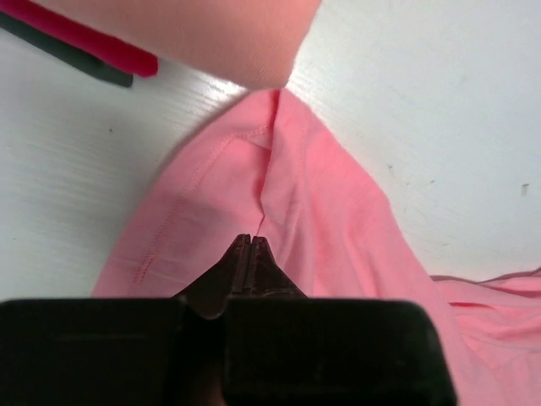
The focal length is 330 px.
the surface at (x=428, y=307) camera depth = 0.242 metres
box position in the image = no box in this image
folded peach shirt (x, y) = (x=212, y=35)
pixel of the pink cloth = (x=321, y=212)
